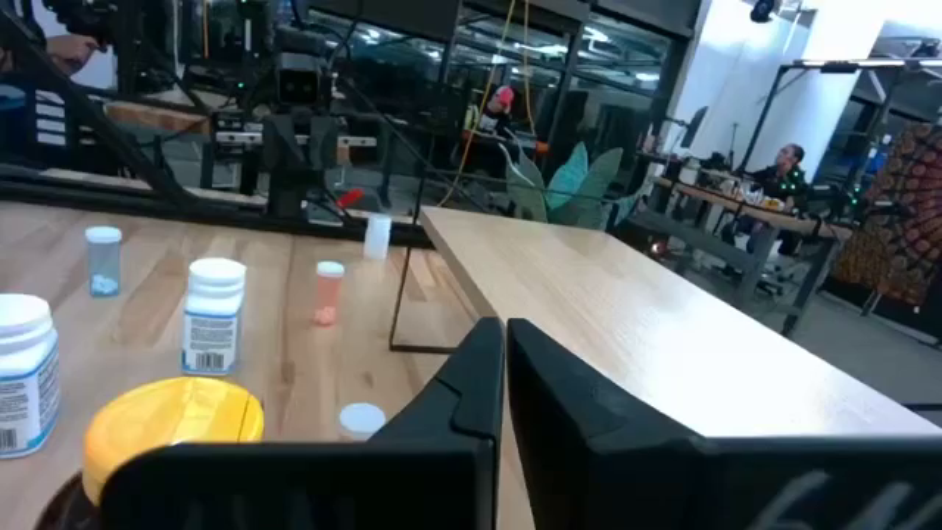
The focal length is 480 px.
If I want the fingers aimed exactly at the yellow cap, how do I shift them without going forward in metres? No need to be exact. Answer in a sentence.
You point straight at the yellow cap after moving 0.10 metres to the left and 0.04 metres down.
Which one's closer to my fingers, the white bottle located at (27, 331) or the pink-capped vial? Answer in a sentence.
Weighing the white bottle located at (27, 331) against the pink-capped vial, the one closer to the hand is the white bottle.
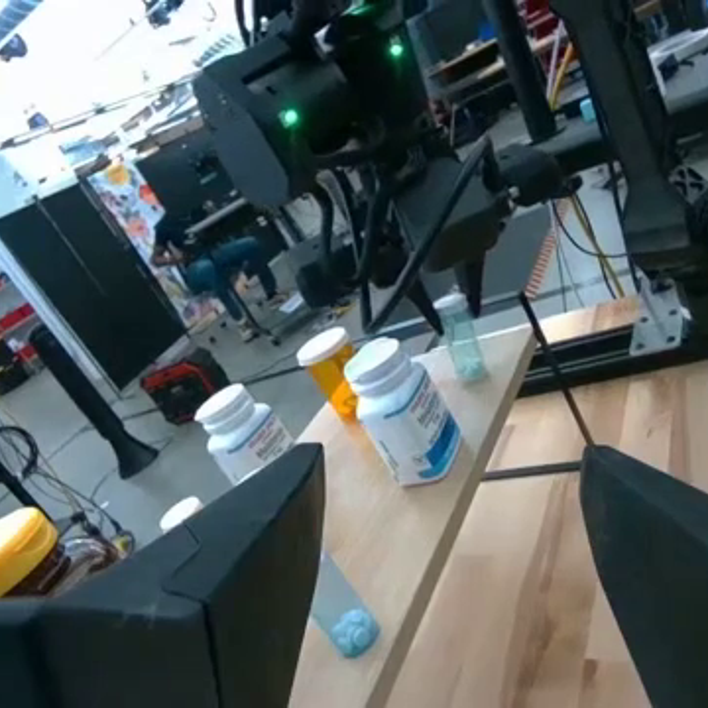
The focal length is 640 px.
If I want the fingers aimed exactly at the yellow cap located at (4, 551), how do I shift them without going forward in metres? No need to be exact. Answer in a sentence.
You point straight at the yellow cap located at (4, 551) after moving 0.17 metres to the left and 0.10 metres down.
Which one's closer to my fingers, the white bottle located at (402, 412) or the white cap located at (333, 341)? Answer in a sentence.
Weighing the white bottle located at (402, 412) against the white cap located at (333, 341), the one closer to the hand is the white bottle.
